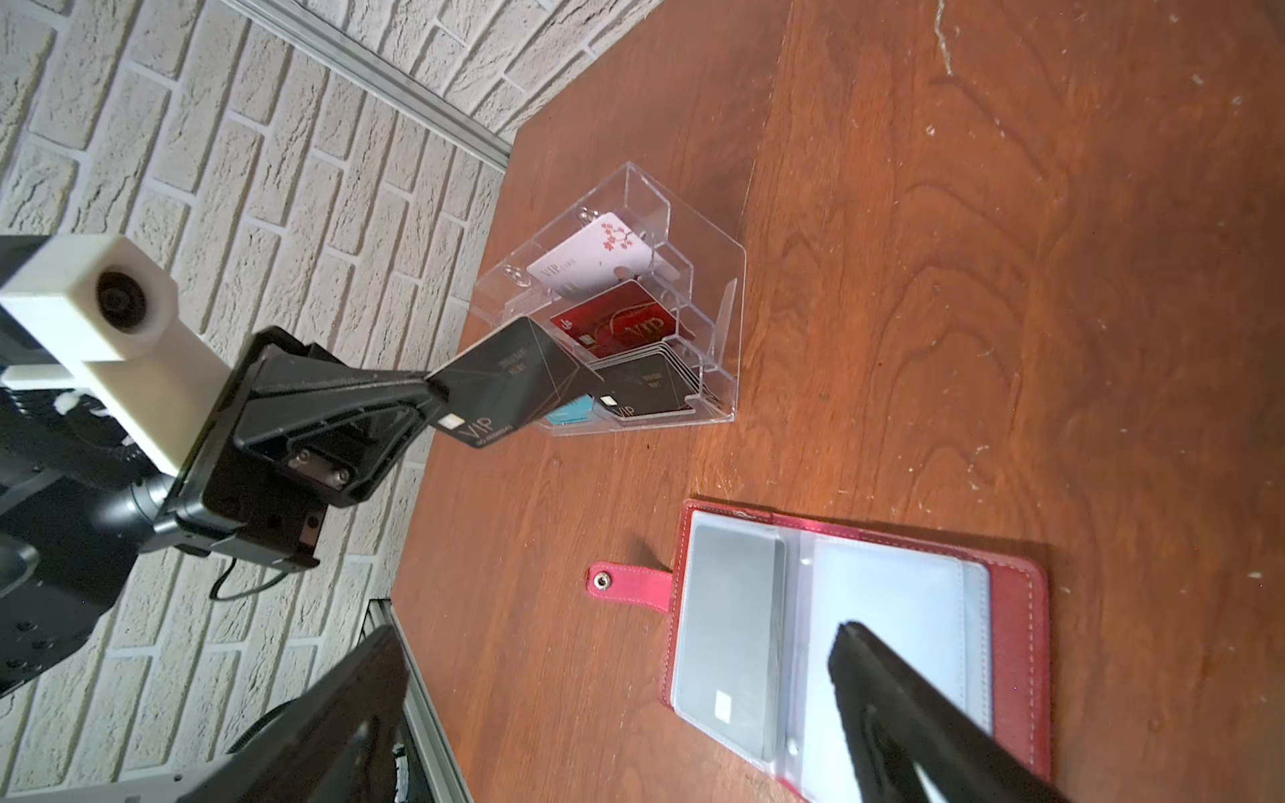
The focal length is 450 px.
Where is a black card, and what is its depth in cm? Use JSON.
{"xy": [514, 382], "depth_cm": 19.6}
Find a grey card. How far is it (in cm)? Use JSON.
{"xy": [730, 626], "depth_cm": 21.9}
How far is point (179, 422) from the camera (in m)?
0.18
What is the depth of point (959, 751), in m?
0.06
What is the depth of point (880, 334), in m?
0.21
